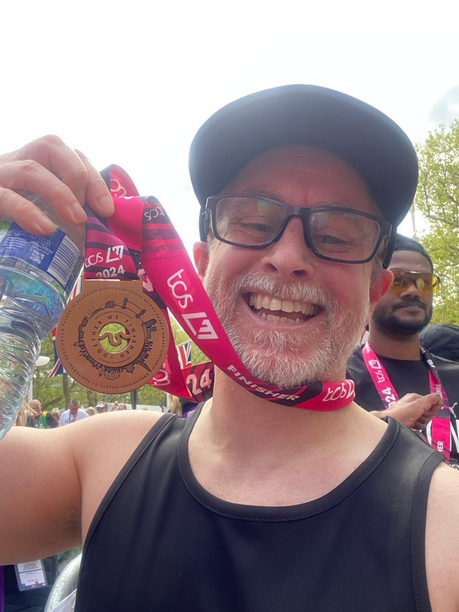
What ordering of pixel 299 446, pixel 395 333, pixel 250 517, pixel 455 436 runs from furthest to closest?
1. pixel 395 333
2. pixel 455 436
3. pixel 299 446
4. pixel 250 517

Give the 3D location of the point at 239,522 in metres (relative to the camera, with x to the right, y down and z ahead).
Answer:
(0.03, 0.67, 1.49)

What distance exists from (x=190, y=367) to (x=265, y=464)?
114 cm

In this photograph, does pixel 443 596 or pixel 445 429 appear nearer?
pixel 443 596

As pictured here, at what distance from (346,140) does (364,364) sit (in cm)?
200

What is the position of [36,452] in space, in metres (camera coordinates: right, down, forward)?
(-0.73, 0.55, 1.81)

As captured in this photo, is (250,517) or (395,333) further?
(395,333)

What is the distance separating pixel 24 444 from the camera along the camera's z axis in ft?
5.93

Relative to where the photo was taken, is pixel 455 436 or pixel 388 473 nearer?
pixel 388 473

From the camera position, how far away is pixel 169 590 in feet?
4.73

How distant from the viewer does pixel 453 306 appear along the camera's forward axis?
18359 mm

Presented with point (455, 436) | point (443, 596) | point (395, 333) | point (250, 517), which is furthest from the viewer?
point (395, 333)

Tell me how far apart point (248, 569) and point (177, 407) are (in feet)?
9.14

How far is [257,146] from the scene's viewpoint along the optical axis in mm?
1898

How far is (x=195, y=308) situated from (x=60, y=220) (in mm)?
481

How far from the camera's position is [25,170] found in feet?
4.56

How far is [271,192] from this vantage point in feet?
6.06

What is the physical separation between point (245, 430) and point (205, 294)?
23.9 inches

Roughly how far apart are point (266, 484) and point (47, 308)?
0.92 m

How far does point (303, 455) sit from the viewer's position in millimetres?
1729

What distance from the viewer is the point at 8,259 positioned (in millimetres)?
1288

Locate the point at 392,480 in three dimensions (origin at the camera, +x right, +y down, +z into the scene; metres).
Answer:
(0.50, 0.54, 1.49)

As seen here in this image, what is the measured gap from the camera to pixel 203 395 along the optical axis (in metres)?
3.16
